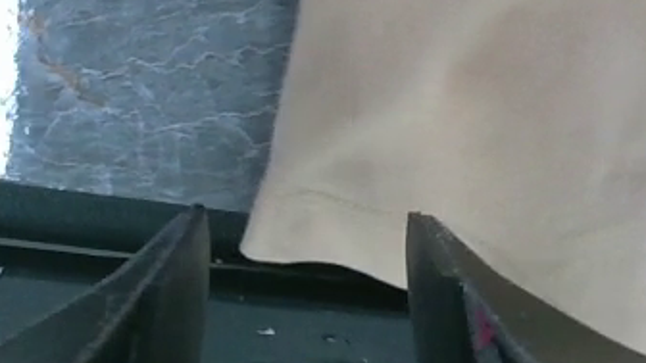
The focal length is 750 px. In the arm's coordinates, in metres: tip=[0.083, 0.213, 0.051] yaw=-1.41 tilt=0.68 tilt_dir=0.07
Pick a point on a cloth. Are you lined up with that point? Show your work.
Cloth: pixel (618, 12)
Spot straight below the gripper: (296, 177)
Gap right in the image ≈ 0.083 m
Gap up in the image ≈ 0.040 m
Image right, in the arm's axes = (cos(yaw), sin(yaw)) = (cos(-1.41), sin(-1.41)) = (0.160, -0.987)
Image up, in the arm's axes = (-sin(yaw), cos(yaw)) = (0.987, 0.160)
Move = gap right · image right + gap up · image up = 0.083 · (0.160, -0.987) + 0.040 · (0.987, 0.160) = (0.053, -0.076) m
Target = tip + move = (0.083, 0.213) + (0.053, -0.076) = (0.136, 0.137) m
Distance to move = √(0.053² + (-0.076)²) = 0.093 m
Lined up (within 0.02 m)? 0.093 ≥ 0.02, so no
